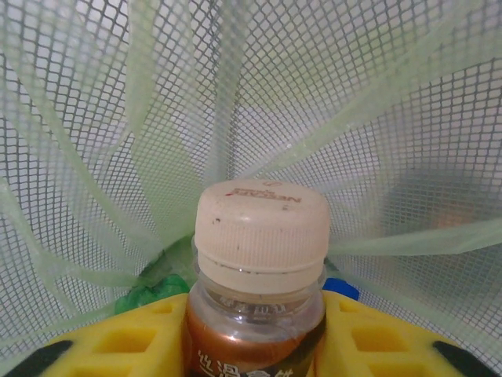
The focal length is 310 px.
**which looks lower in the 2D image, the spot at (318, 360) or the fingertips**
the spot at (318, 360)

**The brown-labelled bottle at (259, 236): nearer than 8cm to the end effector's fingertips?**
yes

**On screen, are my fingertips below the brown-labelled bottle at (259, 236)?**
yes

